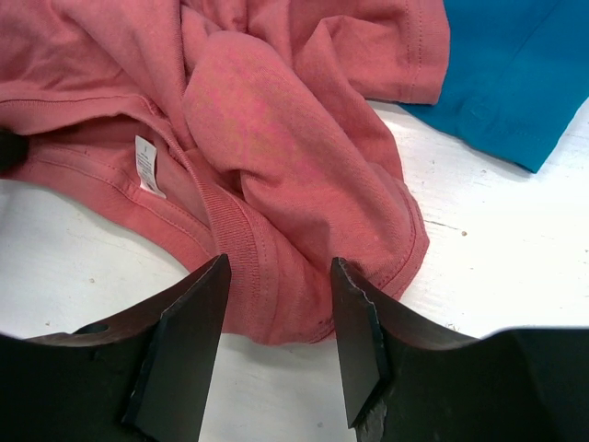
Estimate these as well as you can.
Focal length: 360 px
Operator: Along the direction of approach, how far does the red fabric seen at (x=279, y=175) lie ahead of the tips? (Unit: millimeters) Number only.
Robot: 39
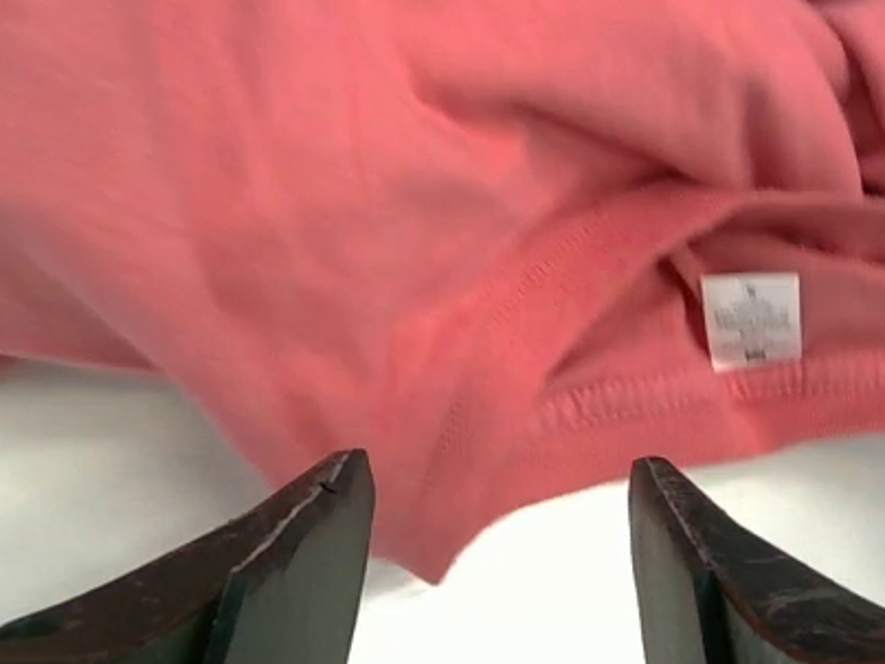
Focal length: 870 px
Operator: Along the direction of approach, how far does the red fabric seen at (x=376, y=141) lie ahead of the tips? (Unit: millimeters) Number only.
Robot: 61
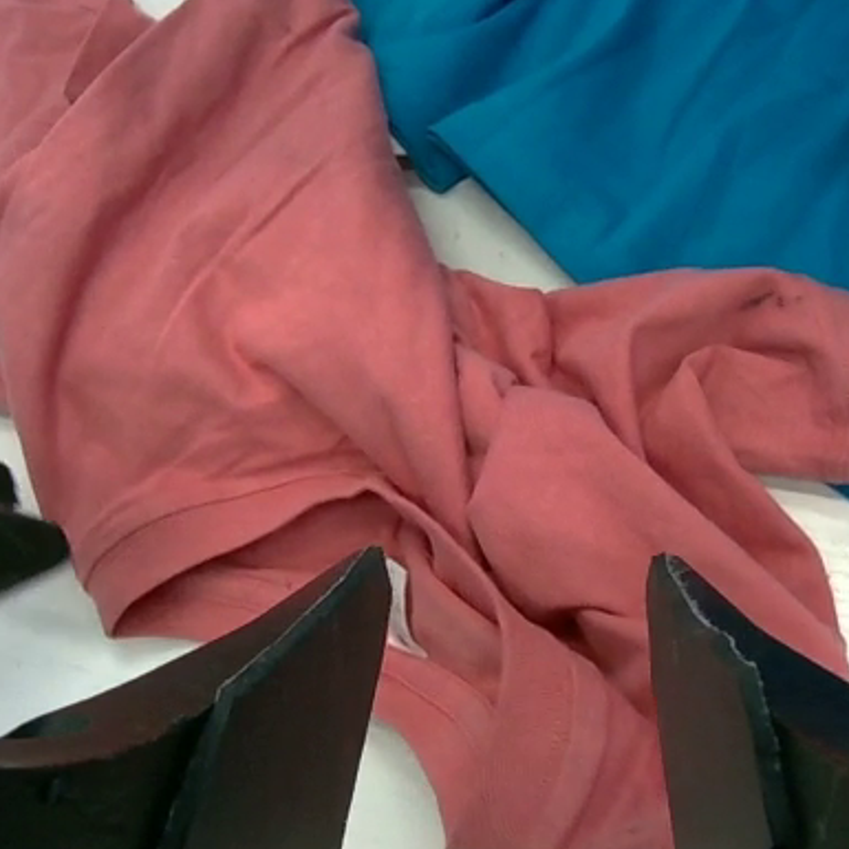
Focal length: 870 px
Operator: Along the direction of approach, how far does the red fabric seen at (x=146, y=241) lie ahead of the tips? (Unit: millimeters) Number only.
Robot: 174
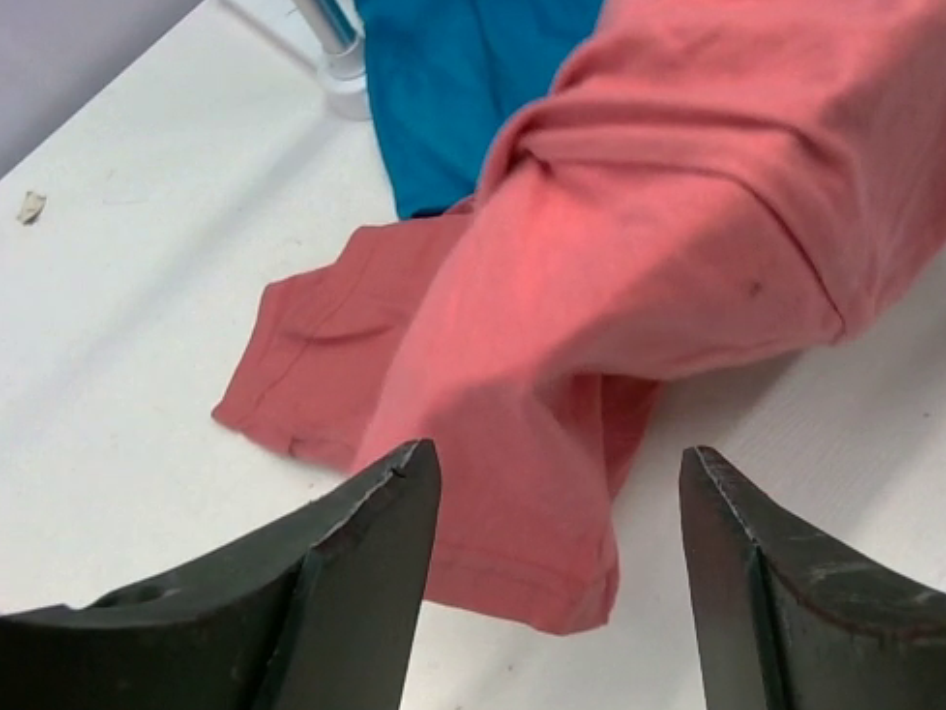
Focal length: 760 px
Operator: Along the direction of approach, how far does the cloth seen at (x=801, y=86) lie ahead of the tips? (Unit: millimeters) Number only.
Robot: 80
